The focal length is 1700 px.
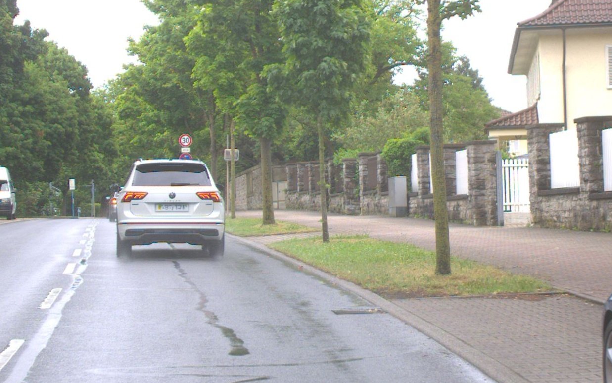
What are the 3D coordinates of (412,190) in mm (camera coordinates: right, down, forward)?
(2968, -36, 47049)

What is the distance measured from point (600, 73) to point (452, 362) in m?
47.9

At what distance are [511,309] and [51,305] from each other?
4695 mm

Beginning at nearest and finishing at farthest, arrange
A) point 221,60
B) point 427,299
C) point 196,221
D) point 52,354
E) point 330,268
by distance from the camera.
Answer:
point 52,354, point 427,299, point 330,268, point 196,221, point 221,60

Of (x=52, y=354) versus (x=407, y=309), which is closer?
(x=52, y=354)

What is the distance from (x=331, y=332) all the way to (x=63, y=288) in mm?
5975

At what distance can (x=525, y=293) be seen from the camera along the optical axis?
1784 cm

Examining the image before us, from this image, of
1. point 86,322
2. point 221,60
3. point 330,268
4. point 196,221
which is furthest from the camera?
point 221,60

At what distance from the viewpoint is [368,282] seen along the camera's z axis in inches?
822

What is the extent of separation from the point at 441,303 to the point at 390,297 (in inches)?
54.9

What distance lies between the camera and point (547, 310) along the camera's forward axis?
16.4 meters

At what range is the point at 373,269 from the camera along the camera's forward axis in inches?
887

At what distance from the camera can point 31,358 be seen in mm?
13059

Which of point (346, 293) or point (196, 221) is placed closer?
point (346, 293)

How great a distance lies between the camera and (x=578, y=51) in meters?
59.6

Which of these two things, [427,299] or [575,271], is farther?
[575,271]

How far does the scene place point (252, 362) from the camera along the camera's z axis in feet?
41.9

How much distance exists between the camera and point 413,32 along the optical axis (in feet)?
250

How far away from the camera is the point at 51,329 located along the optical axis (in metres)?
14.9

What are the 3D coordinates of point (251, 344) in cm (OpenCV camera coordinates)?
(-45, 125, 1394)

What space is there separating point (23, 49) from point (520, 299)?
63.6m

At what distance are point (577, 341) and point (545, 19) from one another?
46420 millimetres

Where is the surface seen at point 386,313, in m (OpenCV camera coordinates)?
(0.81, 1.23, 17.17)
